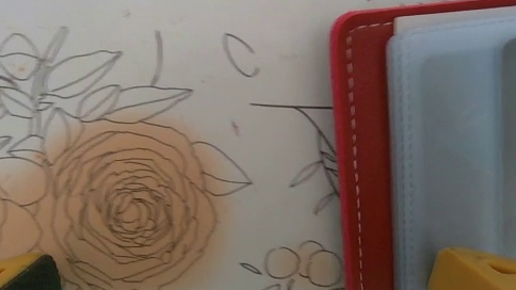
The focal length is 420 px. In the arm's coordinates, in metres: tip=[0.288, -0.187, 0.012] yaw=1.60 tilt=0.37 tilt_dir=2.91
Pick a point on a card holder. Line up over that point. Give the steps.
Card holder: pixel (447, 137)
Spot straight below the gripper: (241, 261)
Offset right in the image ≈ 0.044 m
Offset up in the image ≈ 0.030 m
Image right, in the arm's axes = (cos(yaw), sin(yaw)) = (cos(1.60), sin(1.60)) = (-0.029, 1.000)
Image up, in the arm's axes = (-sin(yaw), cos(yaw)) = (-1.000, -0.029)
Move = offset right × image right + offset up × image up = 0.044 × (-0.029, 1.000) + 0.030 × (-1.000, -0.029) = (-0.031, 0.043) m
Goal = tip + move = (0.288, -0.187) + (-0.031, 0.043) = (0.257, -0.144) m
Distance to move = √((-0.031)² + 0.043²) = 0.053 m
Already lined up (within 0.02 m)? 0.053 ≥ 0.02, so no
